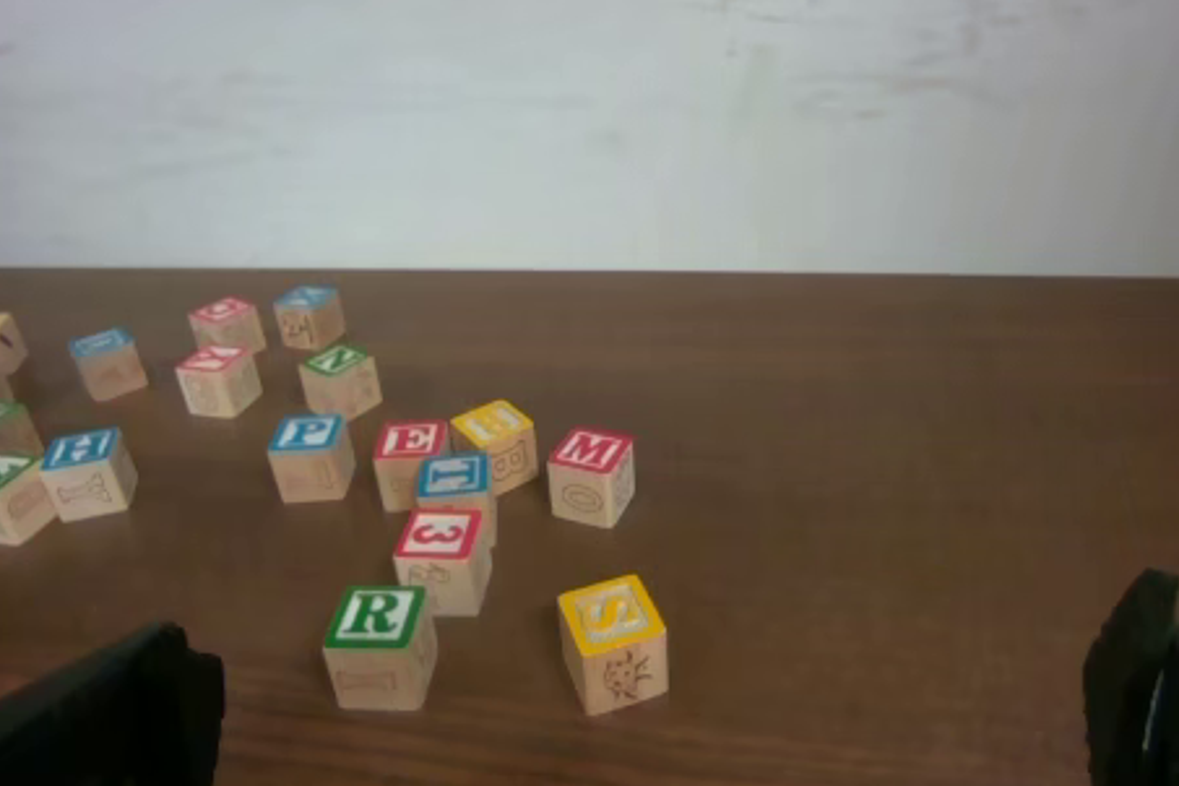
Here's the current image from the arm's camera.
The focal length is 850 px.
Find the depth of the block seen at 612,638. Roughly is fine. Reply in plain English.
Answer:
About 11 inches from the camera.
